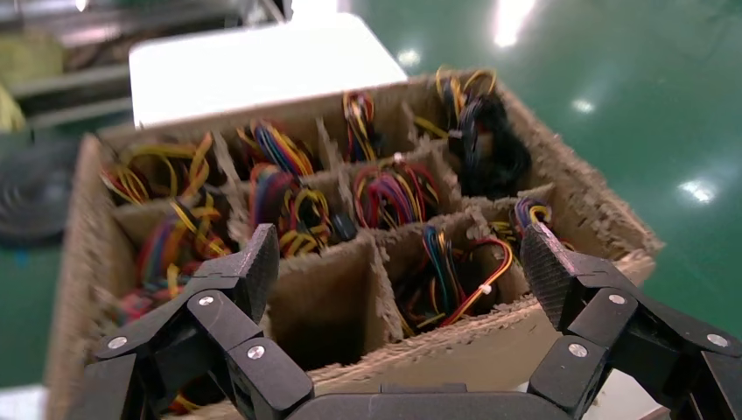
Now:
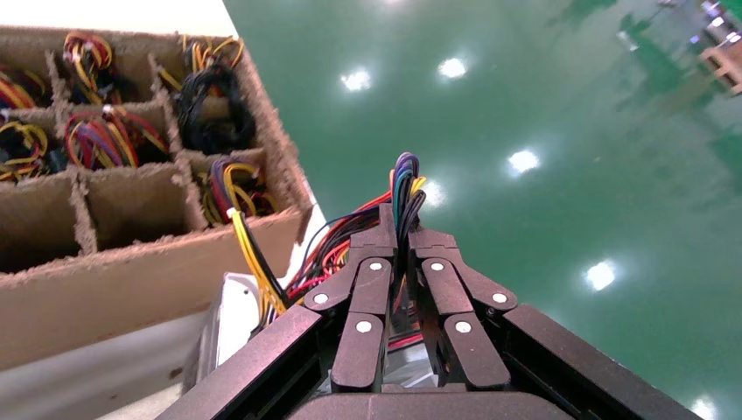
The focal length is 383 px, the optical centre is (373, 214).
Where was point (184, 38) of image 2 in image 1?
[437, 80]
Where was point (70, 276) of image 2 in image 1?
[414, 365]
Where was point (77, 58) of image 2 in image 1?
[357, 112]
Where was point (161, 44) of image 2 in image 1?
[411, 91]
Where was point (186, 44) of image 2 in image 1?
[440, 84]
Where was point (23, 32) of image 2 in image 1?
[299, 104]
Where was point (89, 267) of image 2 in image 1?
[432, 351]
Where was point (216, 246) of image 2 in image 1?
hidden
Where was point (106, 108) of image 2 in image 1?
[396, 157]
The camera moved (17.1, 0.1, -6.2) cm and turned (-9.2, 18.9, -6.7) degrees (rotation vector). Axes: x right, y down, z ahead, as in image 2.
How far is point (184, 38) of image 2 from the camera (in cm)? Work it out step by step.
Same point in image 1: (437, 80)
Lens distortion: small
Corrected for the turn = (437, 80) rotated by (9.2, -18.9, 6.7) degrees = (330, 9)
Disparity in x = 330 - 184 = 146 px
Pixels from centre = 330 - 373 = -43 px
Depth = (focal length * move right - pixels from centre * move ahead) / disparity = (383 * 17.1 - (-43) * (-6.2)) / 146 = (6549.3 - 266.6) / 146 = 6282.7 / 146 = 43.0 cm
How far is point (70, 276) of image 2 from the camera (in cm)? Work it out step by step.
Same point in image 1: (414, 365)
Lens distortion: small
Corrected for the turn = (414, 365) rotated by (9.2, -18.9, 6.7) degrees = (273, 296)
Disparity in x = 273 - 70 = 203 px
Pixels from centre = 273 - 373 = -100 px
Depth = (focal length * move right - pixels from centre * move ahead) / disparity = (383 * 17.1 - (-100) * (-6.2)) / 203 = (6549.3 - 620) / 203 = 5929.3 / 203 = 29.2 cm
